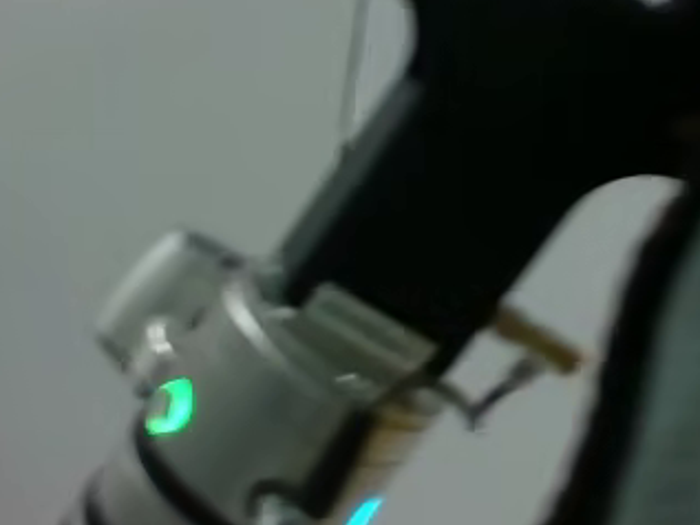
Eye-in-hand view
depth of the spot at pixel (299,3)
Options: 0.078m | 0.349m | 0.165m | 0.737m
0.737m
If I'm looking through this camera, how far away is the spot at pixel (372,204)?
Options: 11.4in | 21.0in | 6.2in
11.4in
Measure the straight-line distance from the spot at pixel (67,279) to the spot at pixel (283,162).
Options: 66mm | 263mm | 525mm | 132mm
132mm
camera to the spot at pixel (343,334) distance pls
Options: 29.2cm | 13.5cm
29.2cm
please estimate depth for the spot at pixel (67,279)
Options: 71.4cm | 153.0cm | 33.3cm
71.4cm
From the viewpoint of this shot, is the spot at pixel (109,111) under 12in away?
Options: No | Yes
No
